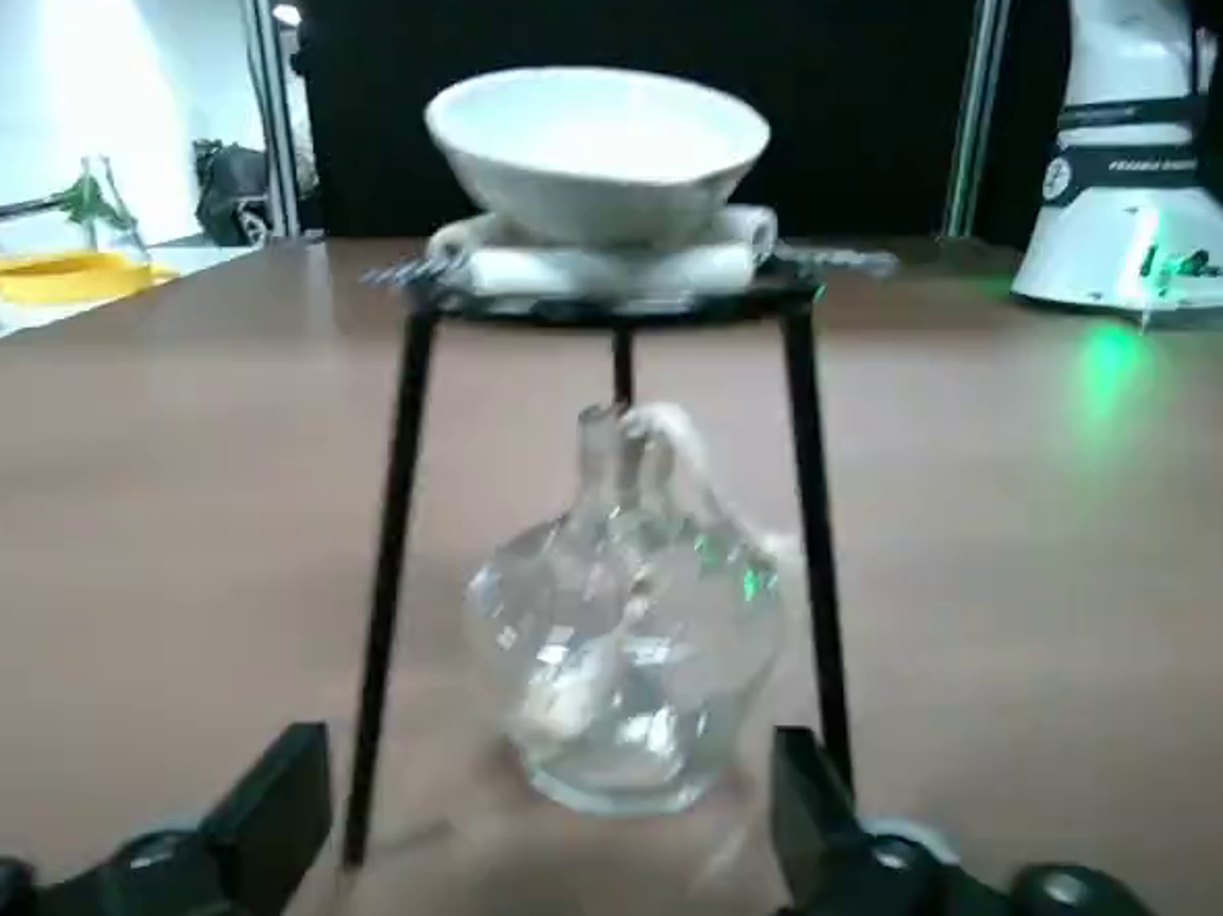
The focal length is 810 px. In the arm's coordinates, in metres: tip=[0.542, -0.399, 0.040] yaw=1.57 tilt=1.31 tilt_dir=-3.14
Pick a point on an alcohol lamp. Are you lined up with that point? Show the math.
Alcohol lamp: at (629, 647)
Spot straight below the gripper: (564, 894)
Error right in the picture ≈ 0.014 m
Error up in the picture ≈ 0.023 m
Picture right, in the arm's axes = (cos(yaw), sin(yaw)) = (cos(1.57), sin(1.57)) = (0.001, 1.000)
Picture up, in the arm's axes = (-sin(yaw), cos(yaw)) = (-1.000, 0.001)
Move = error right × picture right + error up × picture up = 0.014 × (0.001, 1.000) + 0.023 × (-1.000, 0.001) = (-0.023, 0.014) m
Target = tip + move = (0.542, -0.399) + (-0.023, 0.014) = (0.519, -0.385) m
Length of the move = √((-0.023)² + 0.014²) = 0.027 m
Lined up (within 0.02 m)? 0.027 ≥ 0.02, so no
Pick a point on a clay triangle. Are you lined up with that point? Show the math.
Clay triangle: at (730, 264)
Spot straight below the gripper: (564, 894)
Error right in the picture ≈ 0.032 m
Error up in the picture ≈ 0.016 m
Picture right, in the arm's axes = (cos(yaw), sin(yaw)) = (cos(1.57), sin(1.57)) = (0.001, 1.000)
Picture up, in the arm's axes = (-sin(yaw), cos(yaw)) = (-1.000, 0.001)
Move = error right × picture right + error up × picture up = 0.032 × (0.001, 1.000) + 0.016 × (-1.000, 0.001) = (-0.016, 0.032) m
Target = tip + move = (0.542, -0.399) + (-0.016, 0.032) = (0.526, -0.367) m
Length of the move = √((-0.016)² + 0.032²) = 0.036 m
Lined up (within 0.02 m)? 0.036 ≥ 0.02, so no
